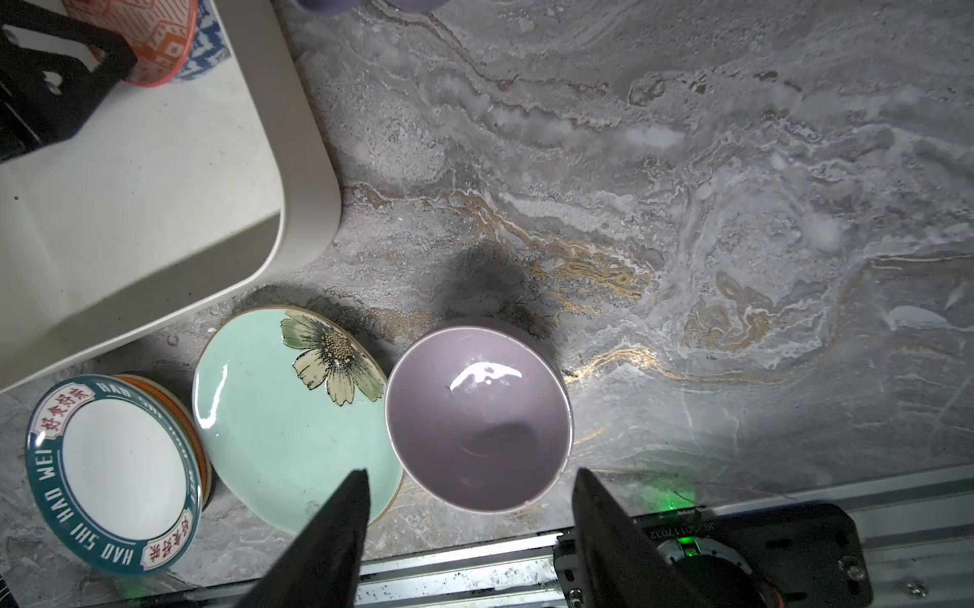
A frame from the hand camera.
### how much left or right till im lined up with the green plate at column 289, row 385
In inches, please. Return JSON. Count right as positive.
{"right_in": -6}

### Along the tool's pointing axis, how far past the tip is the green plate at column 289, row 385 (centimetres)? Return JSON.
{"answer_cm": 17}

